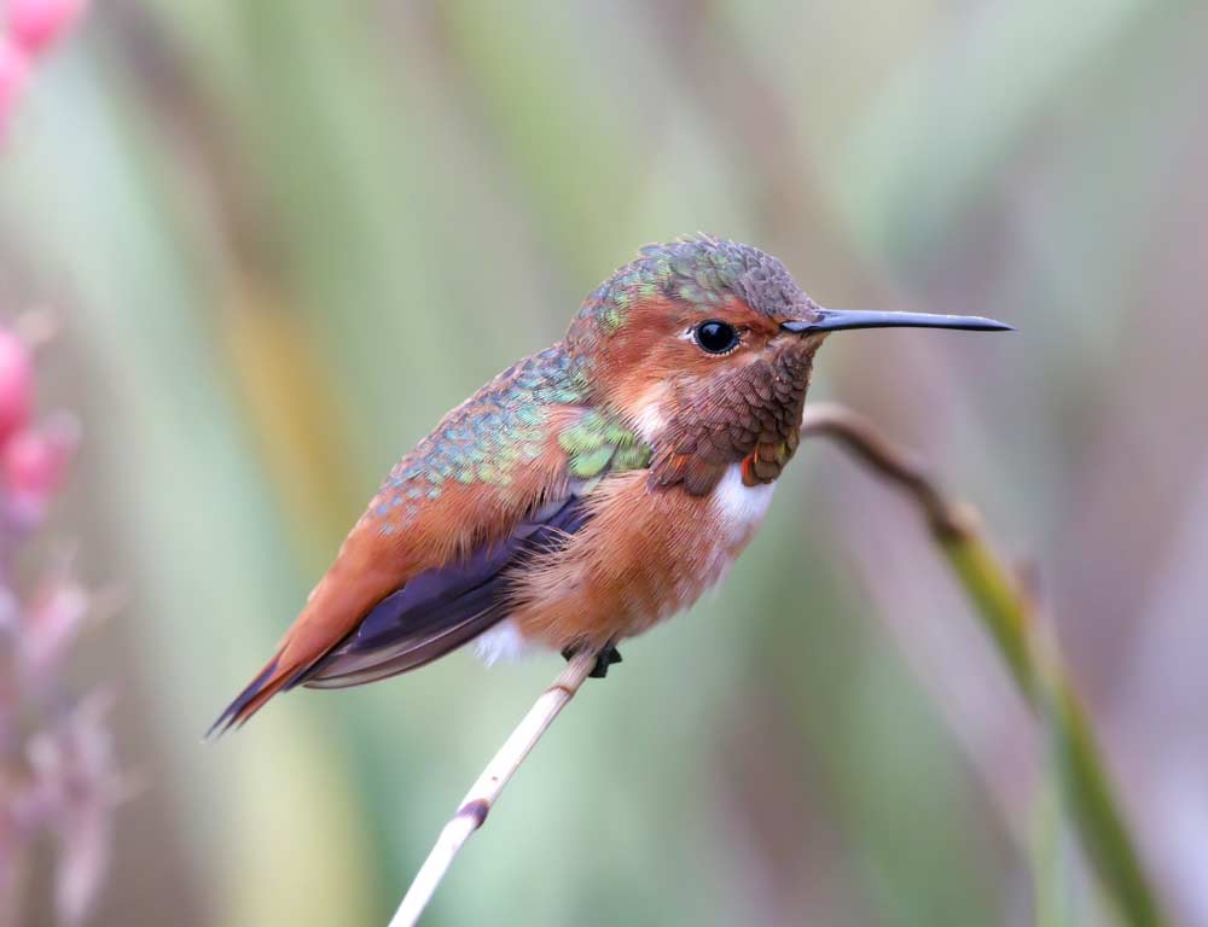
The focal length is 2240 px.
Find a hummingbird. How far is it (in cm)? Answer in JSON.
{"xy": [579, 477], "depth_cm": 18.3}
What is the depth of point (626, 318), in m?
0.18
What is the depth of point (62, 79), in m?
0.22
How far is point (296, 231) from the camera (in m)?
0.22
